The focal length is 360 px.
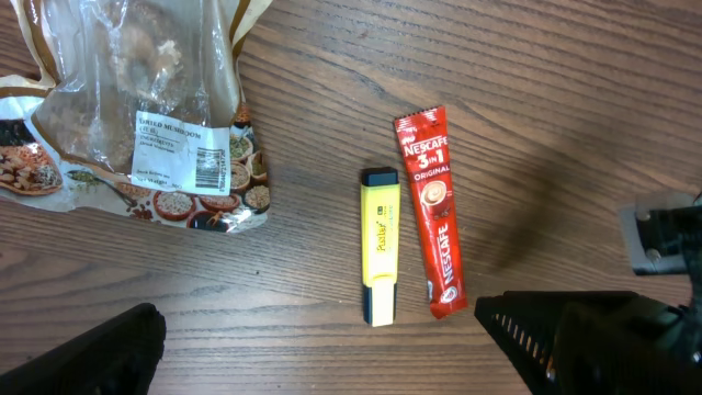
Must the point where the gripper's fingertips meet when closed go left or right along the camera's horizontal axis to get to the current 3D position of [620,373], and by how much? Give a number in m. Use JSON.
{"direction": "right", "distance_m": 0.047}

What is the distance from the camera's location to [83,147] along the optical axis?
0.17 meters

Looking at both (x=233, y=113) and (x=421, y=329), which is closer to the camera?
(x=233, y=113)

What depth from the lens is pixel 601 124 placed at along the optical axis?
0.837 ft

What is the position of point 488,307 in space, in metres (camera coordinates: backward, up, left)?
(-0.235, -0.073, -0.091)

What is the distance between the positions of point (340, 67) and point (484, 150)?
0.11 metres

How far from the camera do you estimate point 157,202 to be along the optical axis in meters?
0.19

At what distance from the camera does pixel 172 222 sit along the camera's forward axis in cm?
19.7

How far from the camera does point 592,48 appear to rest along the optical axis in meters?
0.23

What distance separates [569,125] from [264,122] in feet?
0.69

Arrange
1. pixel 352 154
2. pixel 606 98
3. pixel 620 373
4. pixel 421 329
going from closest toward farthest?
1. pixel 620 373
2. pixel 352 154
3. pixel 606 98
4. pixel 421 329

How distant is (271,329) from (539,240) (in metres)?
0.22

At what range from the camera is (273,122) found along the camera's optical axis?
0.21m

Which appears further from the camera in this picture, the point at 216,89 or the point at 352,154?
the point at 352,154

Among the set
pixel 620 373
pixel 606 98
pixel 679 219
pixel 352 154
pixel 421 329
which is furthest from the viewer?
pixel 421 329

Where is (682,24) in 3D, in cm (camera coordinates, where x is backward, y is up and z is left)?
(-24.0, 11.8, -22.4)

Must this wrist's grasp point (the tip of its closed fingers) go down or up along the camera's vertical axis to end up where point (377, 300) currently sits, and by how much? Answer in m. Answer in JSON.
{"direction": "down", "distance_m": 0.038}

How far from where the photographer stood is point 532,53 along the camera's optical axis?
22.7 cm

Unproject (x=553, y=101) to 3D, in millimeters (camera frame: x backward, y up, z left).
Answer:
(-242, 66, -137)

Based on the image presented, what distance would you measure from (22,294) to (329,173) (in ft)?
0.67

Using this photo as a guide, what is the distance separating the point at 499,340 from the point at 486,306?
0.072ft

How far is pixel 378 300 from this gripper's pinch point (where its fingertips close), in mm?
162

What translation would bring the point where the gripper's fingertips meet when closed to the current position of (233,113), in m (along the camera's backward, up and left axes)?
(-0.087, 0.077, 0.060)

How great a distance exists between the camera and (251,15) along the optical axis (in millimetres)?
184

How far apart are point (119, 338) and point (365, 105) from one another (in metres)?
0.18

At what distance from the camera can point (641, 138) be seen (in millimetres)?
266
